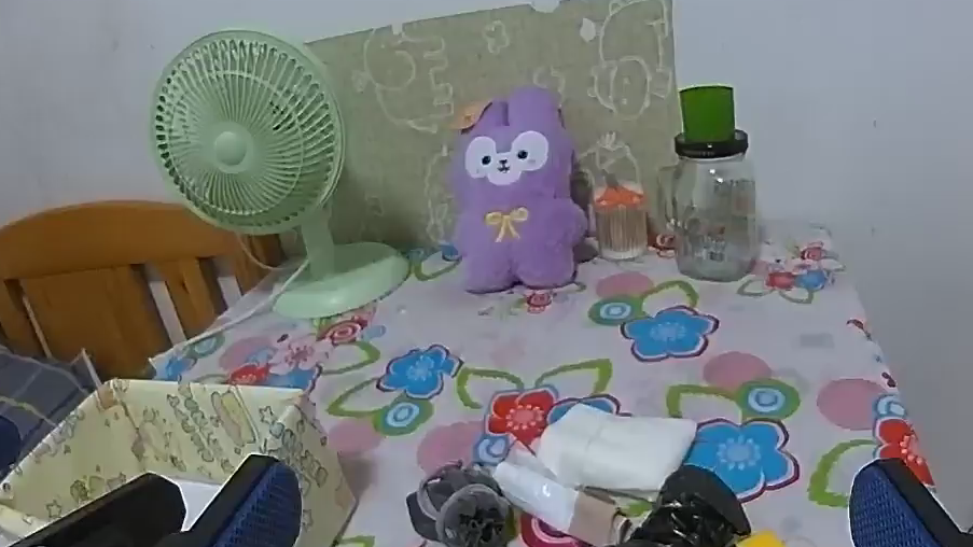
To make the desk fan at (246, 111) bump the plush toy by a sideways shove, should the shove go leftward or rightward, as the camera sees it?
A) leftward
B) rightward
B
Looking from the camera, where would a wedge on the desk fan stop it from drifting sideways into the plush toy, left or right?
A) left
B) right
B
